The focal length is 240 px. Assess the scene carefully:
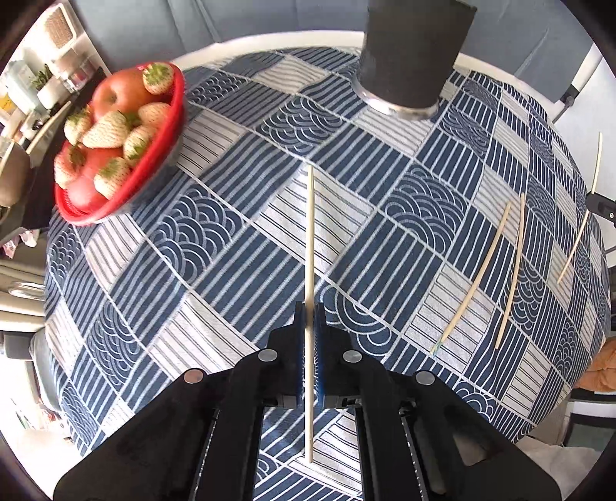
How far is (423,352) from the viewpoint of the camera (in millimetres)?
158

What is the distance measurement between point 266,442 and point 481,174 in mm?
335

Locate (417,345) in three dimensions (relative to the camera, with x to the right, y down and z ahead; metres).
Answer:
(0.086, 0.074, 0.160)

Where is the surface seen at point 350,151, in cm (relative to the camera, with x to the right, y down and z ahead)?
(4.1, -9.4, 20.8)

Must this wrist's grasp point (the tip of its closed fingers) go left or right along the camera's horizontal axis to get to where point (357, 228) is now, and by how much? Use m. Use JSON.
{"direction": "right", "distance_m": 0.041}

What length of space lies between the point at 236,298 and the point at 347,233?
100 mm

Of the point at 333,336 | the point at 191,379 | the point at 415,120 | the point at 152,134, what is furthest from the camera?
the point at 415,120

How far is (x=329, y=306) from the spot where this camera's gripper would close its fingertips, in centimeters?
4.3

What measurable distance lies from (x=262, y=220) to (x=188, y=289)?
3.28 inches

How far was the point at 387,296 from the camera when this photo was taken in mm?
171

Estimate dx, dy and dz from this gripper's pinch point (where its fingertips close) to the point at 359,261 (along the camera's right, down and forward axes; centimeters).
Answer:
(4.0, -2.7, 4.8)

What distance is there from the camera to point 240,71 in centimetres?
25.2

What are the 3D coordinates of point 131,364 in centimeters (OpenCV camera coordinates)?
(-16.0, 10.4, 15.3)

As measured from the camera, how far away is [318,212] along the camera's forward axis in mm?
189

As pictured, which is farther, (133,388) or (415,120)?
(415,120)

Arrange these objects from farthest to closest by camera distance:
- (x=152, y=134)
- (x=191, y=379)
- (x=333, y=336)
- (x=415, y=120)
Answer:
1. (x=415, y=120)
2. (x=152, y=134)
3. (x=333, y=336)
4. (x=191, y=379)

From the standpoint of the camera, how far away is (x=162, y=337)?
162mm

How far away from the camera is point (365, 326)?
165mm

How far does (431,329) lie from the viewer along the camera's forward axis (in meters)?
0.163

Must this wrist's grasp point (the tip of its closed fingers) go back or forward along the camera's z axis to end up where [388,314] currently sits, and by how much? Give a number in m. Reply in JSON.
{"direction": "forward", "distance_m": 0.037}

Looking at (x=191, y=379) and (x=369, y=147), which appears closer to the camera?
(x=191, y=379)

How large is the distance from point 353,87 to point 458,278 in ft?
0.795

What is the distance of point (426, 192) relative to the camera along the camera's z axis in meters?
0.195

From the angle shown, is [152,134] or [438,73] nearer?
[152,134]

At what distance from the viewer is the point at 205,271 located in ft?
0.582

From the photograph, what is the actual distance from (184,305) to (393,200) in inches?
7.74

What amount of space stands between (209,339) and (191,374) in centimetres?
10.7
